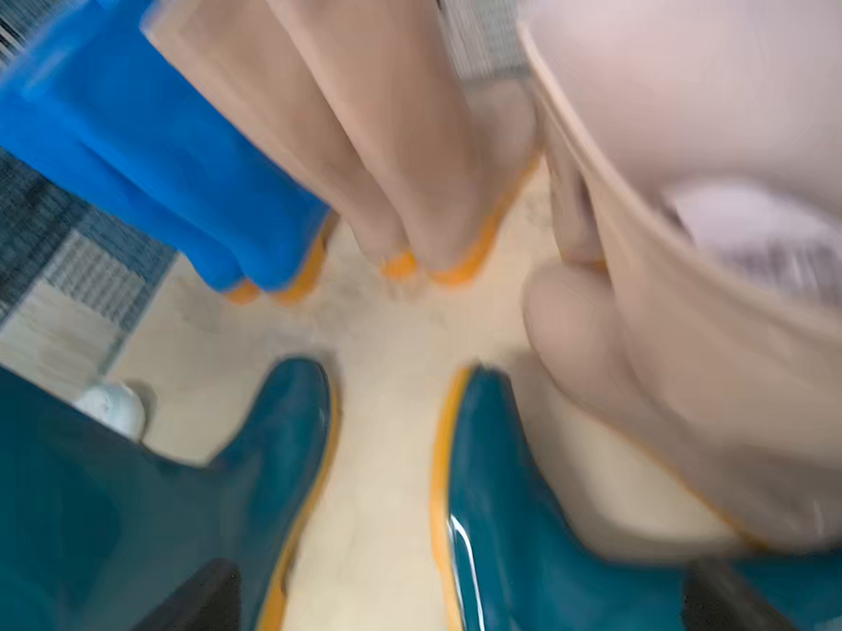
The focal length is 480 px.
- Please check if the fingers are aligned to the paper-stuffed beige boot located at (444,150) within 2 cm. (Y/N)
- N.
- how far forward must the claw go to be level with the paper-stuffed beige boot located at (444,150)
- 329 mm.
